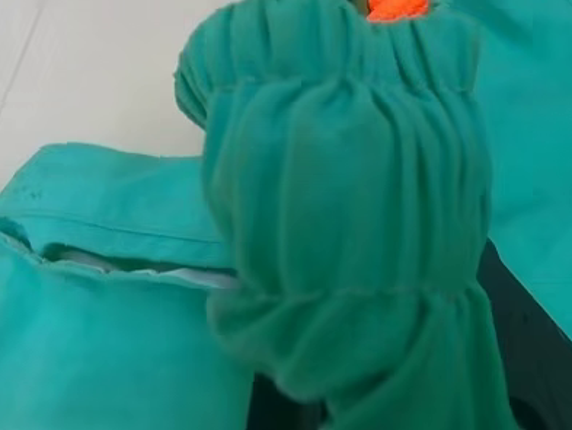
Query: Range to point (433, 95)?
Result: It's about 0.062 m away.
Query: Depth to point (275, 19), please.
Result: It's roughly 0.062 m from the lens.
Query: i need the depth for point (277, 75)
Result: Depth: 0.063 m.
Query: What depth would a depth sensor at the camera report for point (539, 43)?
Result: Depth: 0.218 m.
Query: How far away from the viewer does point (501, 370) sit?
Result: It's roughly 0.060 m from the lens.
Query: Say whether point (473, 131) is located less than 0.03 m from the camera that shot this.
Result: No.
